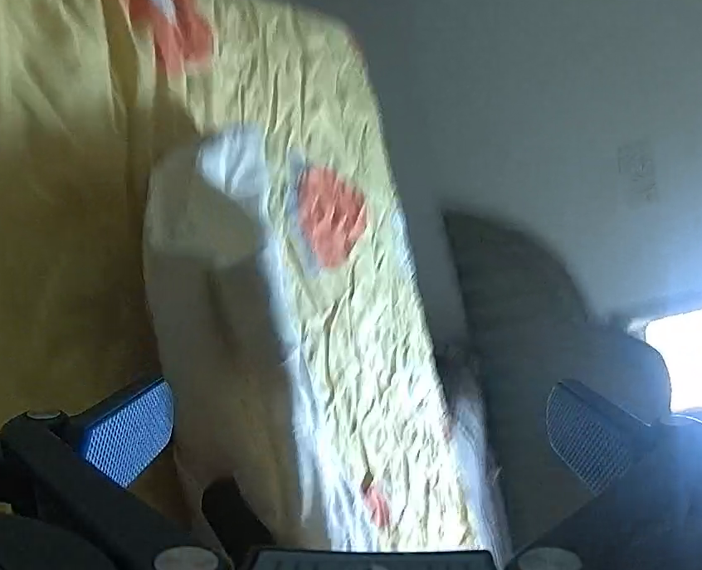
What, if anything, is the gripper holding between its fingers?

Nothing is clearly held

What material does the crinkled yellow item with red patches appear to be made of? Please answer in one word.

Fabric

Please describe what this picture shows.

The picture shows two gripper fingers with mesh-like pads in front of crinkled yellow material with red patches, with a grey surface and a bright light on the right.

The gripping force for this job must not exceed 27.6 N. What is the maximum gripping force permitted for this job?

27.6 N

hey which is further back, point (99, 255) or point (687, 93)

Point (687, 93).

Which has more distance from the camera: point (104, 198) or the spot at (511, 297)?

The spot at (511, 297).

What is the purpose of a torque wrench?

A torque wrench is used to tighten a fastener to a specified torque.

